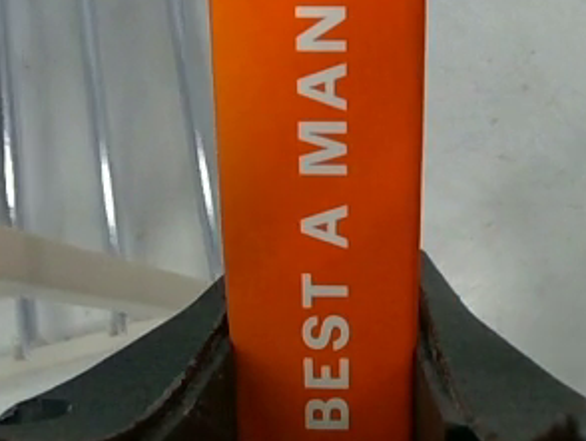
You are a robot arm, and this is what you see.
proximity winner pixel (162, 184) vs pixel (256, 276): Pixel (256, 276)
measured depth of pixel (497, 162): 39.9 centimetres
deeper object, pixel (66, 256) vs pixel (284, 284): Pixel (66, 256)
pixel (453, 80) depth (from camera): 41.5 centimetres
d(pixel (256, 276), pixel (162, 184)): 37.2 centimetres
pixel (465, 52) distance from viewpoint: 41.6 centimetres
